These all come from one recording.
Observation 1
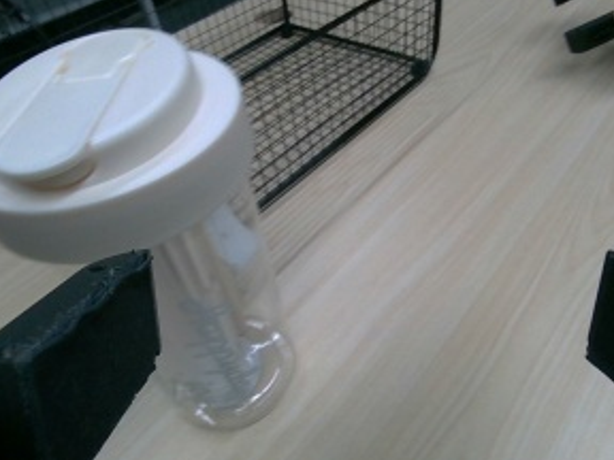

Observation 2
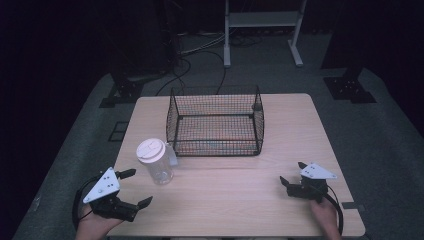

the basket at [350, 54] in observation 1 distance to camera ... 50 centimetres.
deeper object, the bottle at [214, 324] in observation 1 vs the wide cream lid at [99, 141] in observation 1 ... The bottle.
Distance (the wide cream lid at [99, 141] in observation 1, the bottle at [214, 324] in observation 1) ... 8 centimetres.
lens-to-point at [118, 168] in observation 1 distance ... 12 centimetres.
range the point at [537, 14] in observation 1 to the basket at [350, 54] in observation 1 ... 23 centimetres.
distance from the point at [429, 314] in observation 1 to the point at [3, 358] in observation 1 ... 24 centimetres.
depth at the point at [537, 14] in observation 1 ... 51 centimetres.
